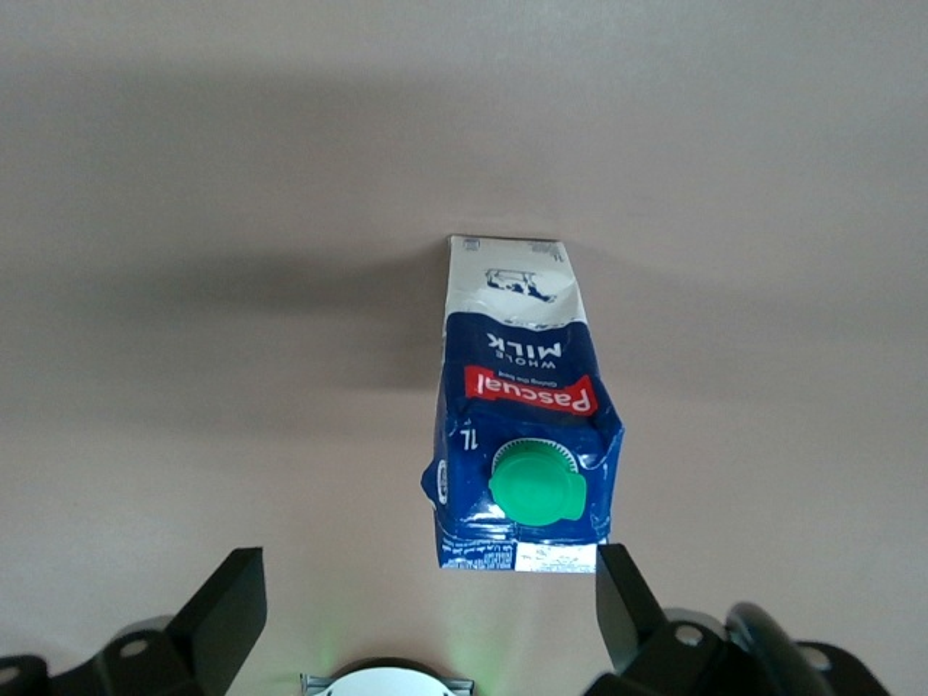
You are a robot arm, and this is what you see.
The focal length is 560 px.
**Question:** Give your best guess for how wide the green cap seen at (537, 485) is. Report lengths in cm. Digits only.
**Answer:** 3.3

**Question:** how far away is the green cap seen at (537, 485) from the camera in this shot
Report lengths in cm. Digits only.
**Answer:** 19.9

